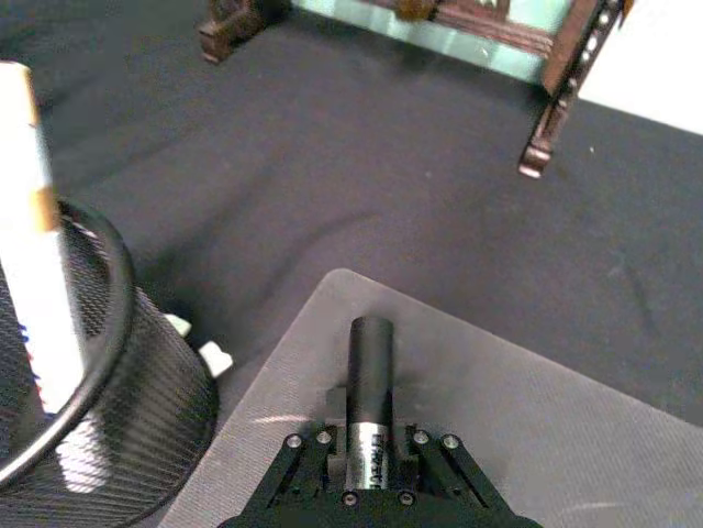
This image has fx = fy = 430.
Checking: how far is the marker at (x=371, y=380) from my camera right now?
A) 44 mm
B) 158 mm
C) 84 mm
B) 158 mm
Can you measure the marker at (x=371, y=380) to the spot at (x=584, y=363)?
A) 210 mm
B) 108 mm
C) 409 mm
B) 108 mm
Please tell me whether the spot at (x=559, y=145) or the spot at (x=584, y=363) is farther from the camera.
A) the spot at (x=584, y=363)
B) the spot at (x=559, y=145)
B) the spot at (x=559, y=145)
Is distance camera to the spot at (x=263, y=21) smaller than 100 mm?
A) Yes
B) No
B) No
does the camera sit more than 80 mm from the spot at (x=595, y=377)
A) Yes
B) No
A) Yes
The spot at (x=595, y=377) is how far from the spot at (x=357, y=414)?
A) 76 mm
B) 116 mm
B) 116 mm
